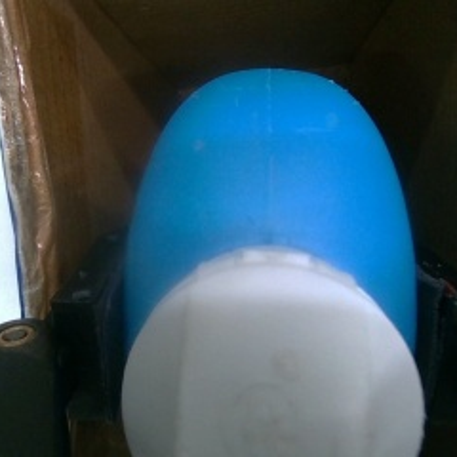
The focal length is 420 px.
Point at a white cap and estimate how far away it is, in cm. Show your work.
Pixel: (271, 372)
Endpoints: (132, 352), (408, 352)
Apparent size = 408 − 132 = 276 px
Real size ≈ 3.9 cm
Depth = focal length × real size ÷ apparent size = 420 × 3.9 ÷ 276 = 5.9 cm
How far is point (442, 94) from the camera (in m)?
0.105
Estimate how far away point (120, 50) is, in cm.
11.6
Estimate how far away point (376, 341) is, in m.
0.057
